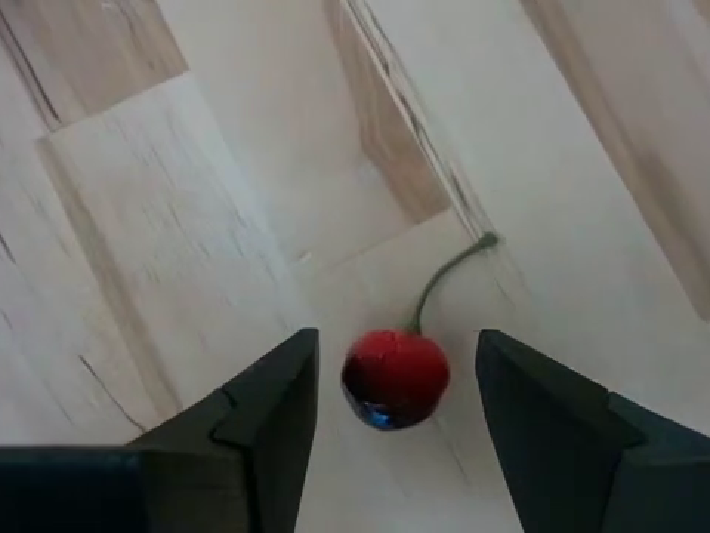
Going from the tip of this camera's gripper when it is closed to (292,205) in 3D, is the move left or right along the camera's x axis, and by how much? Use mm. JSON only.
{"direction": "left", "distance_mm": 27}

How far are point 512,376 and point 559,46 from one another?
0.081 m

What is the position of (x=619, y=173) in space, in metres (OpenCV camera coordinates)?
(0.063, -0.022, 0.112)

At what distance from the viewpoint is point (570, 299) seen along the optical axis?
11.1 centimetres

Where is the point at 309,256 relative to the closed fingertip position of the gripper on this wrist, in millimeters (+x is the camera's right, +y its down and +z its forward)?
(-22, -22, 1)

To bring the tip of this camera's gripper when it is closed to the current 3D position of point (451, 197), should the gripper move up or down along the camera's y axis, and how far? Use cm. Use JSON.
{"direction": "up", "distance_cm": 3.6}

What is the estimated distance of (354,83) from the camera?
0.367 ft

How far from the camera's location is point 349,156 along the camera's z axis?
11.1 cm

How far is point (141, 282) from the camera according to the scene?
108 mm

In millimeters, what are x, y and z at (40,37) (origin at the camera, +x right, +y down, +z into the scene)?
(-72, -53, 111)

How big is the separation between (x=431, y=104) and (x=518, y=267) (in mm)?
43

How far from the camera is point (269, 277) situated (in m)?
0.109

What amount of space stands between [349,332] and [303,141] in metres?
0.045

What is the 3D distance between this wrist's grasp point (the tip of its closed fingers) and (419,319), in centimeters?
0.9

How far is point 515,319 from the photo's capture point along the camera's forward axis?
0.110m

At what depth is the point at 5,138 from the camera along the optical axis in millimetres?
109

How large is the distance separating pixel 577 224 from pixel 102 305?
110 millimetres

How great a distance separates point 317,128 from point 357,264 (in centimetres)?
3.3

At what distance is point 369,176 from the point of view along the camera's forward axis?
0.365ft

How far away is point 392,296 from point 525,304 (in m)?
0.031

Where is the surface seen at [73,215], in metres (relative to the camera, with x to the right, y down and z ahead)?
(-0.063, -0.011, 0.108)

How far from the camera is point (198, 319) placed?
0.108 metres
